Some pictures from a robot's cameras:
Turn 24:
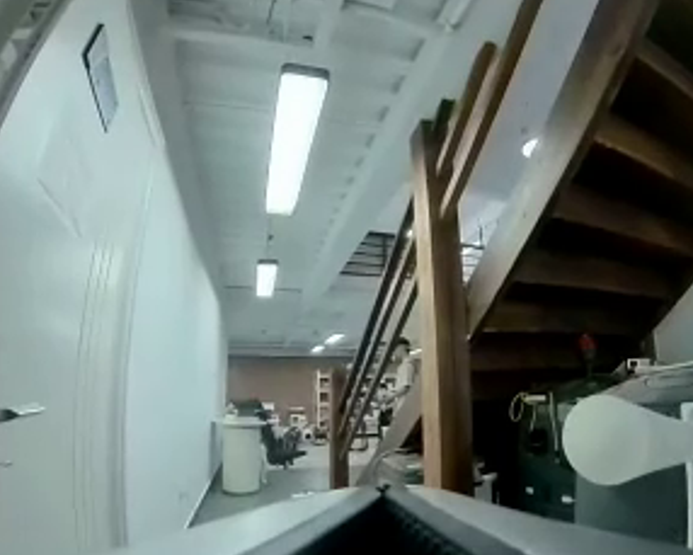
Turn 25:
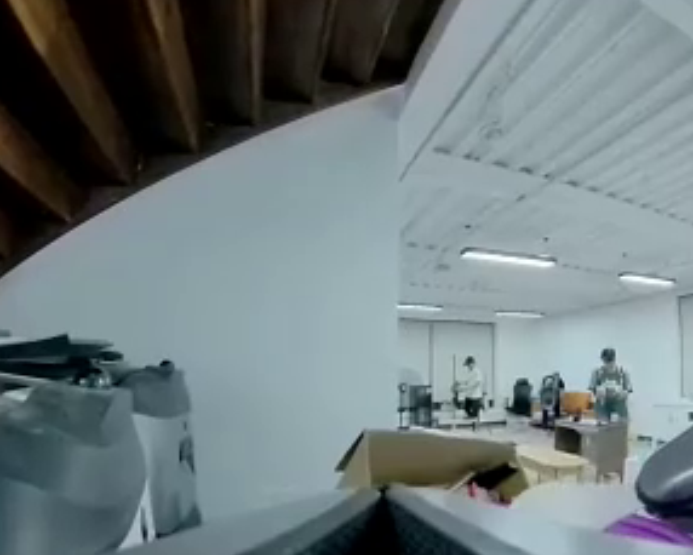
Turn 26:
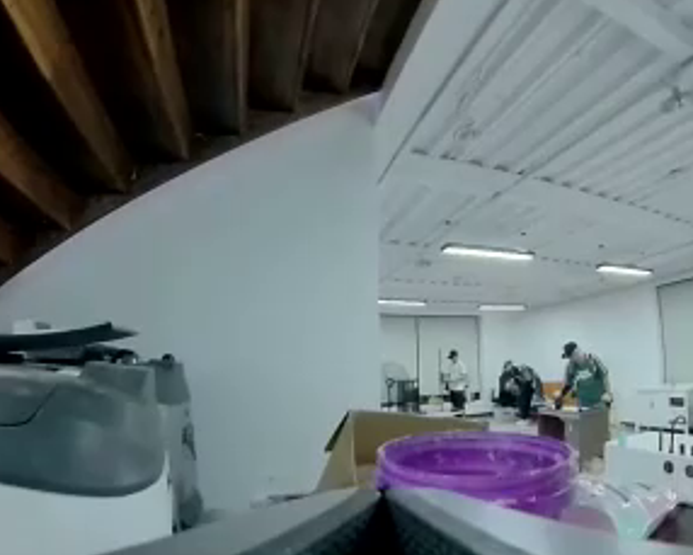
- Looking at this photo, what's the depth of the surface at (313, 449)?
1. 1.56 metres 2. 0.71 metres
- 1.
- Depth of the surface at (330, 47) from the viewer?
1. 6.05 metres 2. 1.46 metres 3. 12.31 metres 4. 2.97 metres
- 2.
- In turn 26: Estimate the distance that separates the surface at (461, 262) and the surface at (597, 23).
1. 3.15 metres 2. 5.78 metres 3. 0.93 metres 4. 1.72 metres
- 1.
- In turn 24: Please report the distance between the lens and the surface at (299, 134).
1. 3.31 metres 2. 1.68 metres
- 2.
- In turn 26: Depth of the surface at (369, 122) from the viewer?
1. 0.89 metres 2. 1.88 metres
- 2.
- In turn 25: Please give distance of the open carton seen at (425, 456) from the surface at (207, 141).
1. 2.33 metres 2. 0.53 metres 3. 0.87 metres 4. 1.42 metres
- 4.
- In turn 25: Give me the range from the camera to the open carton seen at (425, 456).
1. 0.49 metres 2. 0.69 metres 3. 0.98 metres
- 3.
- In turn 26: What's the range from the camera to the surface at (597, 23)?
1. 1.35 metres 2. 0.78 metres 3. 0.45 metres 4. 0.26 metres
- 1.
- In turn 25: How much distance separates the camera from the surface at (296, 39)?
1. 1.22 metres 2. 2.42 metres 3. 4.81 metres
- 1.
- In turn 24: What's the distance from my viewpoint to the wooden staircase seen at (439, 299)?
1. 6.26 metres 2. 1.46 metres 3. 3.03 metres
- 2.
